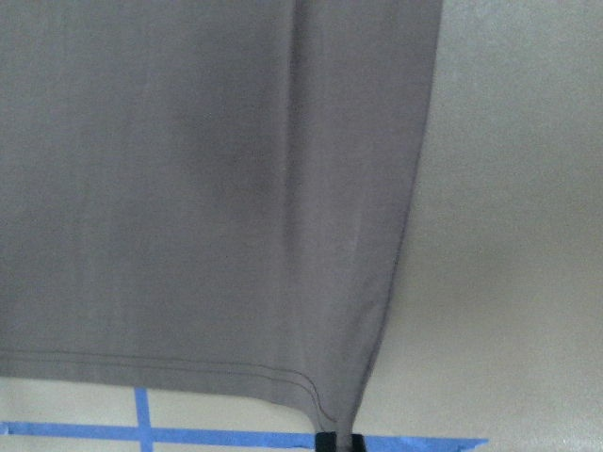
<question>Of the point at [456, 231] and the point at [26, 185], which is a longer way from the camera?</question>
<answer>The point at [26, 185]</answer>
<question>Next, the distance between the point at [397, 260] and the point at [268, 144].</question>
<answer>9.9cm</answer>
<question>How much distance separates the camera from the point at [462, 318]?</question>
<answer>23.9cm</answer>
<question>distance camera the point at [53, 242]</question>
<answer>27.8cm</answer>
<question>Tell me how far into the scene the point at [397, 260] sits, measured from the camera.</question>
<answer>24.3cm</answer>
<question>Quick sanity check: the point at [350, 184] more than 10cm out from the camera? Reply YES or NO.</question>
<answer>YES</answer>
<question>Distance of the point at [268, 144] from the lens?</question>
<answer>25.3cm</answer>
